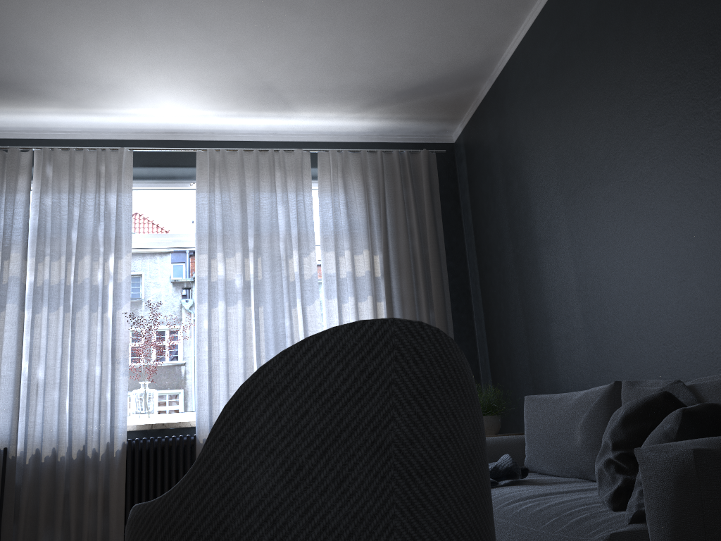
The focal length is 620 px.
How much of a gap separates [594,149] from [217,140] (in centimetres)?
289

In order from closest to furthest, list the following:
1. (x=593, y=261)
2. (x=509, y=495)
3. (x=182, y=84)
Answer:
(x=509, y=495) < (x=593, y=261) < (x=182, y=84)

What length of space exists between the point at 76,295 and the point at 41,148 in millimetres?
1116

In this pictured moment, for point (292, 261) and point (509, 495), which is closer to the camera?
point (509, 495)

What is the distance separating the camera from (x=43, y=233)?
4229 mm

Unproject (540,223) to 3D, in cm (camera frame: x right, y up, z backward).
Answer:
(106, 33, -366)

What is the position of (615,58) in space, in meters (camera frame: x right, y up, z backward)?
(1.17, 1.02, -2.87)

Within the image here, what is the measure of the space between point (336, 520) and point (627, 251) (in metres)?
2.39

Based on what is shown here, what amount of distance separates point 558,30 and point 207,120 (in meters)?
2.53

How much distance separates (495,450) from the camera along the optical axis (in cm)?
318

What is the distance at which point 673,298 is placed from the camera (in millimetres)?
2524

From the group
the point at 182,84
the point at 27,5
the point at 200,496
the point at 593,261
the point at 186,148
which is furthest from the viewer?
the point at 186,148

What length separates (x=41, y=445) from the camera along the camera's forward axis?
12.8 feet

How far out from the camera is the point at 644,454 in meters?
1.29

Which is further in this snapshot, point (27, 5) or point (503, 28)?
point (503, 28)

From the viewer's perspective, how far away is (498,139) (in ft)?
13.9

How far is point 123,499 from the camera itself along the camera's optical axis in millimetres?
3950

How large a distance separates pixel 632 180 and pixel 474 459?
2185mm

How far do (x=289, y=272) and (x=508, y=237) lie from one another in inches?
59.8

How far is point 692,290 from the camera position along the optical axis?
2.41 meters

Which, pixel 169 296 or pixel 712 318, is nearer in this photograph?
pixel 712 318

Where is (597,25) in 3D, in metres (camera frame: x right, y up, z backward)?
(1.14, 1.23, -3.01)

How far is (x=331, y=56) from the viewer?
13.0 feet
